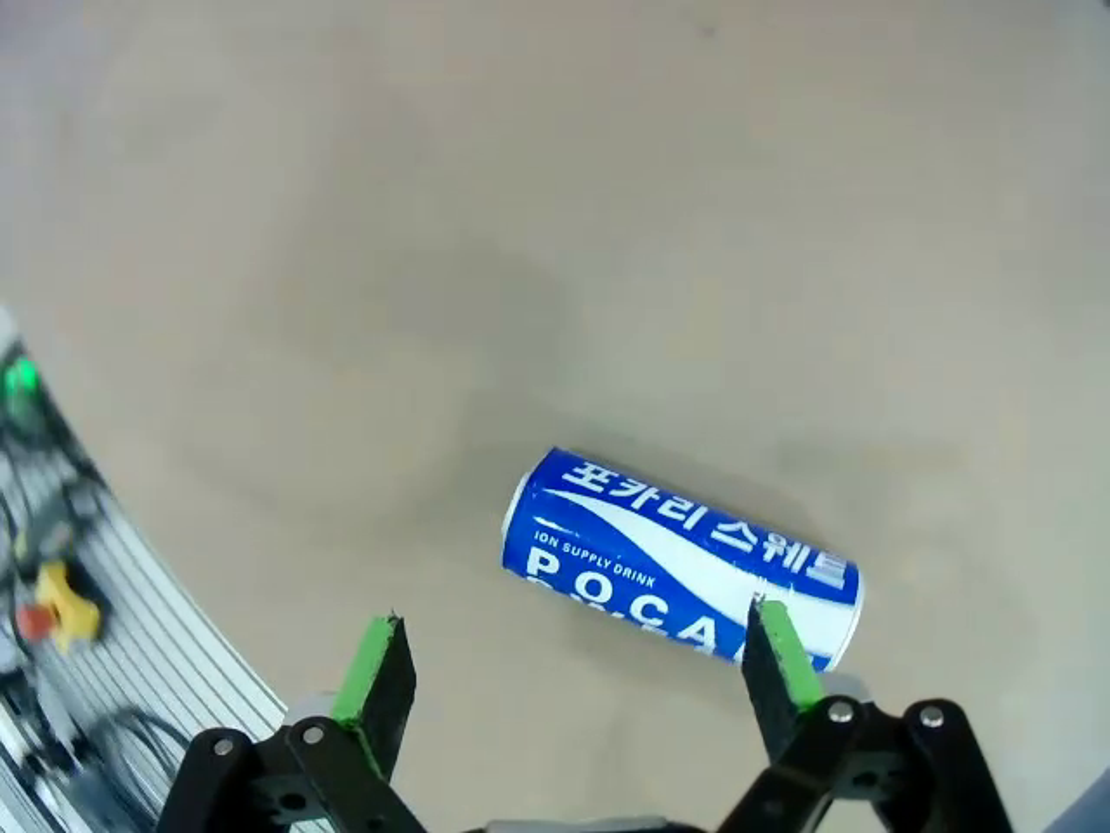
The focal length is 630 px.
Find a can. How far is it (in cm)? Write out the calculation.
Location: (672, 564)
Endpoints: (657, 633), (706, 505)
Size in the image = sqrt((706 - 657)^2 + (633 - 505)^2) = 137 px
Real size ≈ 5.0 cm
Depth = focal length * real size / size in the image = 630 * 5.0 / 137 = 23.0 cm
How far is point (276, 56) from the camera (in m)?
0.302
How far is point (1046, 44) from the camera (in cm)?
19.9
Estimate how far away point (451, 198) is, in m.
0.278
